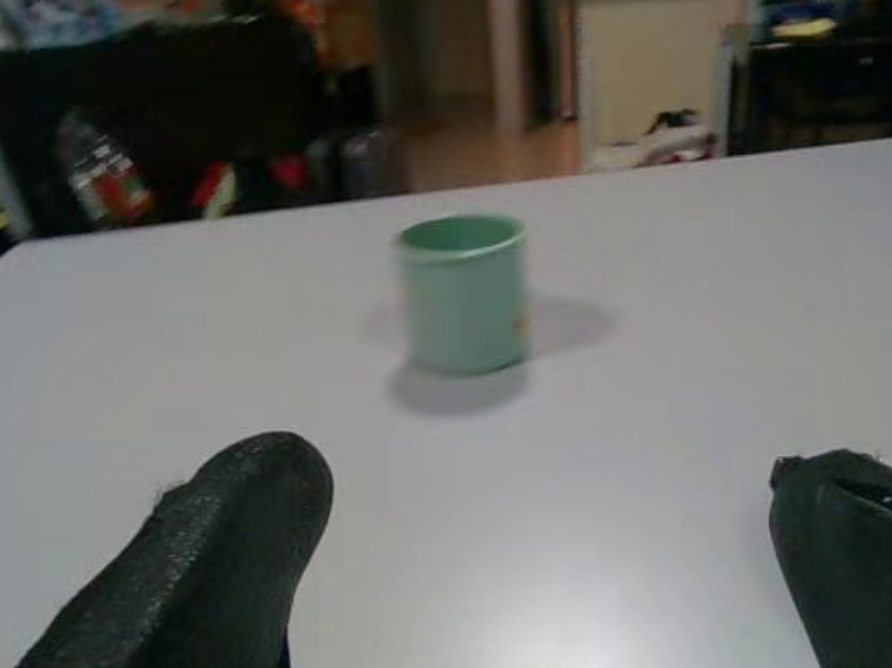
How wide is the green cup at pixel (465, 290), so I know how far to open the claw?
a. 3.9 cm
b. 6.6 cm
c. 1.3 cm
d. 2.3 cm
b.
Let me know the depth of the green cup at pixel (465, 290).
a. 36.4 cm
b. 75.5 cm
a.
